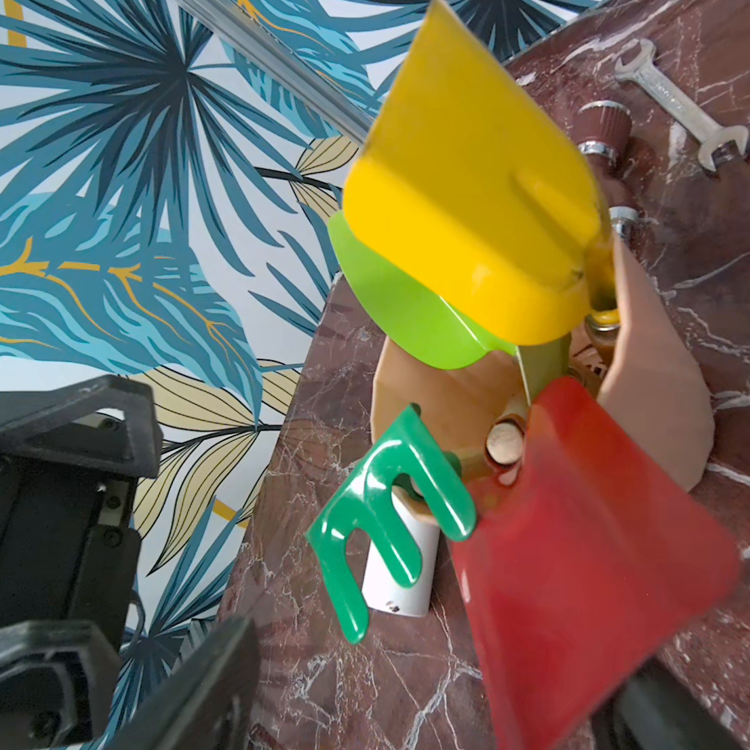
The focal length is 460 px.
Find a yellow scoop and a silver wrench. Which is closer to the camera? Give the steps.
Yellow scoop: at (470, 188), depth ~ 11.9 cm
Silver wrench: at (681, 110), depth ~ 29.5 cm
Compare the depths: 11.9 < 29.5
Answer: yellow scoop
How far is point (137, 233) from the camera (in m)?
0.571
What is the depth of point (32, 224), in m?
0.510
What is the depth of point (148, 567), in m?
0.611
